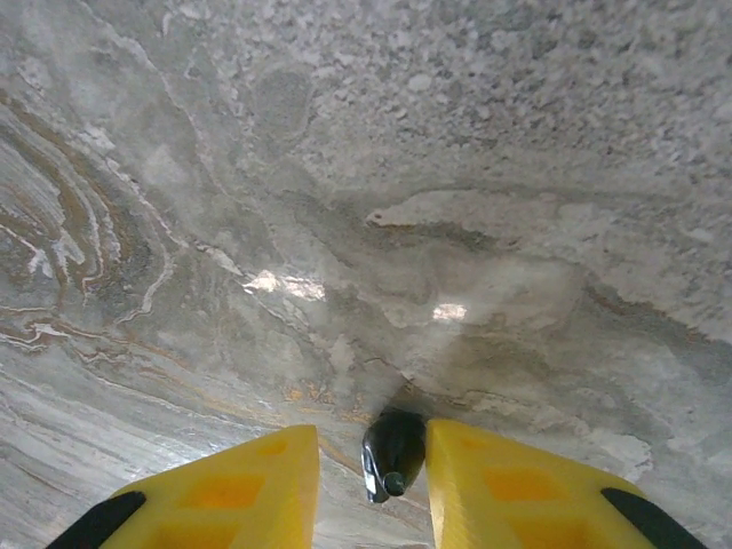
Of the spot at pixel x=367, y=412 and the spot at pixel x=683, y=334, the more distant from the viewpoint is the spot at pixel x=367, y=412.
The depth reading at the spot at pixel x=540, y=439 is 9.4 cm.
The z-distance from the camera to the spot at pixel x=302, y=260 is 8.8 cm.
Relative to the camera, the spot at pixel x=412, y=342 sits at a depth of 9.1 cm.
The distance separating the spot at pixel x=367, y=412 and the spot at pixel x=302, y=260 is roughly 4.1 cm.
